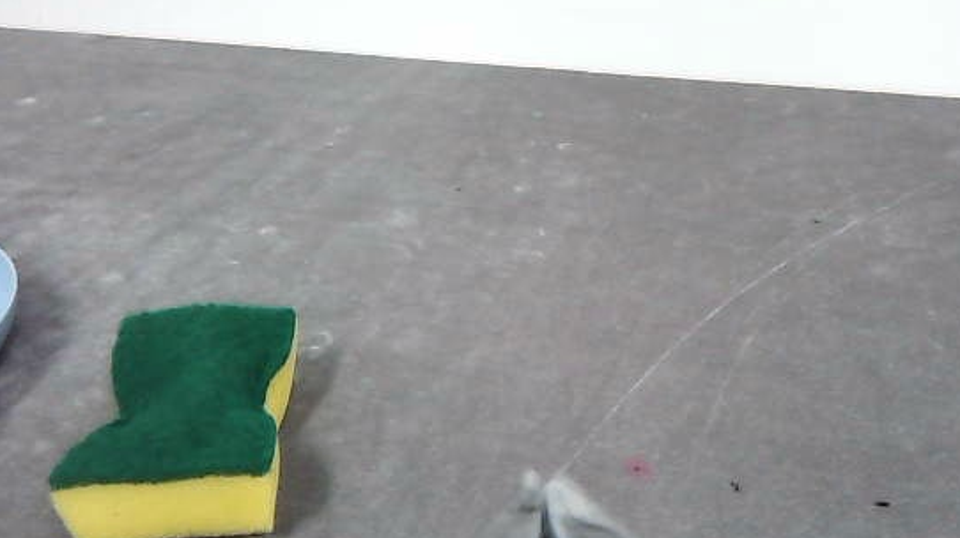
<question>Suppose a caption reads 'the faint curved scratch at pixel (709,315) appears on the right side of the sponge at pixel (186,425)'. Is the caption correct?</question>
<answer>yes</answer>
<question>If a spotlight sweeping sideways lit the sponge at pixel (186,425) first and then the faint curved scratch at pixel (709,315), which way was it moving, right or left?</question>
<answer>right</answer>
<question>If a sonar at the camera pinged, whose echo would come back last, the sponge at pixel (186,425) or the faint curved scratch at pixel (709,315)?</question>
<answer>the faint curved scratch</answer>
